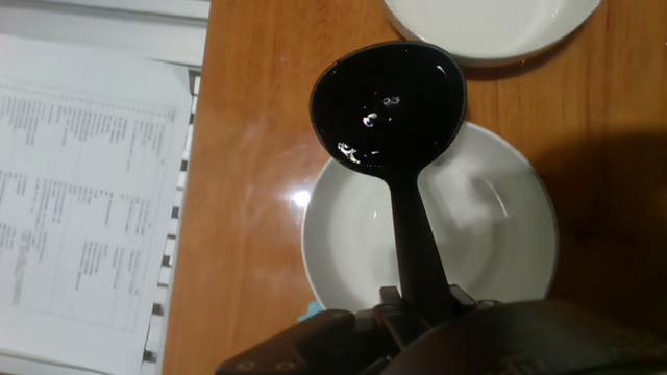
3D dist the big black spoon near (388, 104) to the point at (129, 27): 32.9 centimeters
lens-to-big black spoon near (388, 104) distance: 23.6 centimeters
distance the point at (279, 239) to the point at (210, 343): 11.5 centimeters
